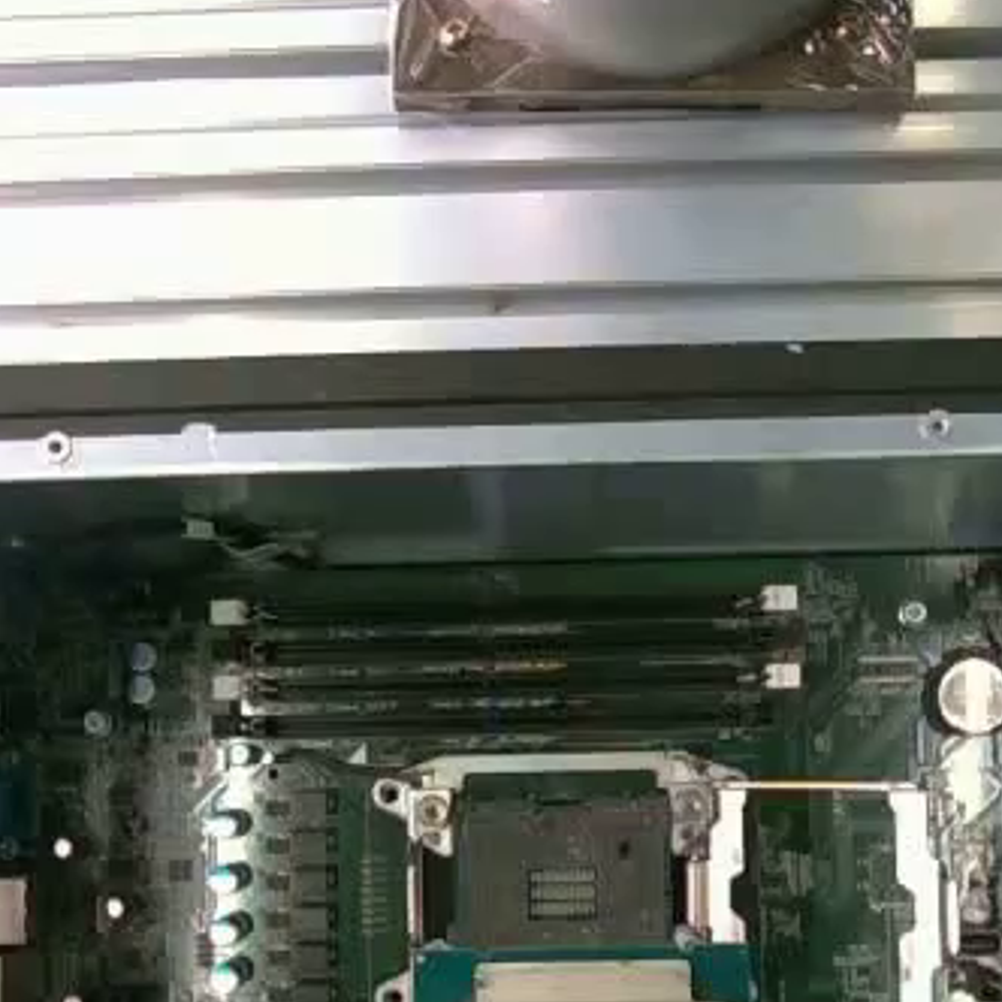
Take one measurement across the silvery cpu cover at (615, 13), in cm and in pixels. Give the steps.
Physical size ≈ 15.6 cm
Endpoints: (393, 13), (909, 13)
Size in pixels = 909 - 393 = 516 px
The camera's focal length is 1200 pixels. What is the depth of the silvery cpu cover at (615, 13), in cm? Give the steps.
Depth = focal length · physical size / size in pixels = 1200 · 15.6 / 516 = 36.3 cm
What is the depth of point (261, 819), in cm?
33.2
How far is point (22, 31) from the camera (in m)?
0.375
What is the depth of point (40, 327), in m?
0.371
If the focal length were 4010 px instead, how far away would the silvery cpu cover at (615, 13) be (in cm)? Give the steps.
Depth = focal length · physical size / size in pixels = 4010 · 15.6 / 516 = 121.2 cm
